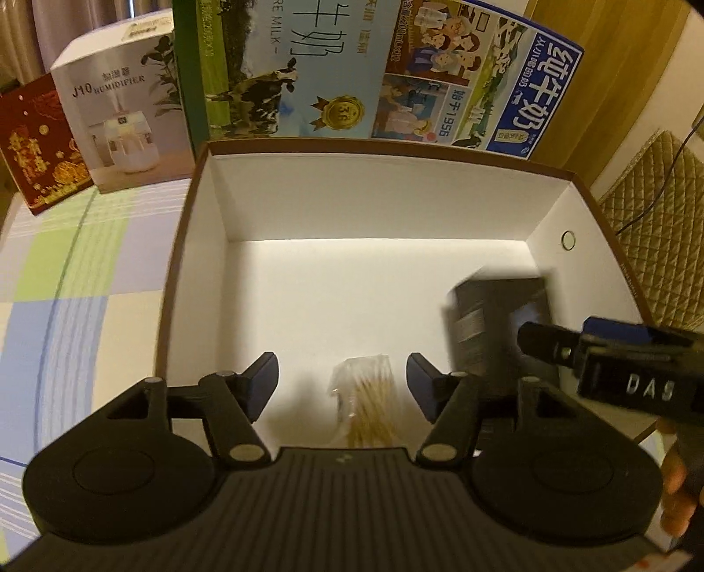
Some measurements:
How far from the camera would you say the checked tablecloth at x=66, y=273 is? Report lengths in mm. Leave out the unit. 256
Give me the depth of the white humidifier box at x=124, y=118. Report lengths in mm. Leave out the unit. 248
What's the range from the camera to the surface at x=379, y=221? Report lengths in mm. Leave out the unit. 302
